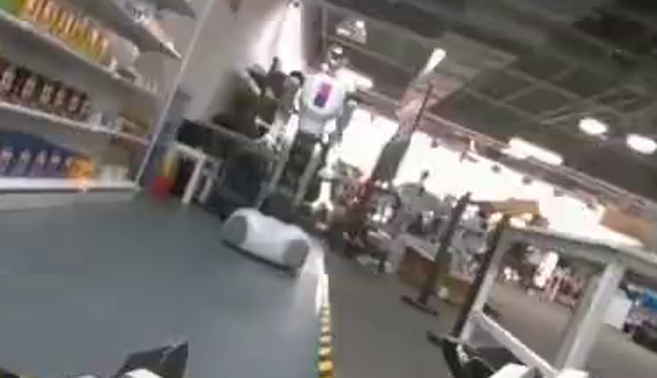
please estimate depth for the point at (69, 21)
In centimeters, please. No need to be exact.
Close to 239 centimeters.
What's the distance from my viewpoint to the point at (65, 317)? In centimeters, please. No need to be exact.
Looks like 144 centimeters.
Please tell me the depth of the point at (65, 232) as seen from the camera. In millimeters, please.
I'd say 2278 millimeters.
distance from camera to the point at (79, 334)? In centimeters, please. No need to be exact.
Estimated at 138 centimeters.
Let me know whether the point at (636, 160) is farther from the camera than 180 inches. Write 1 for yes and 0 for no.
1
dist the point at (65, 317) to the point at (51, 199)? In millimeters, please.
Roughly 1356 millimeters.
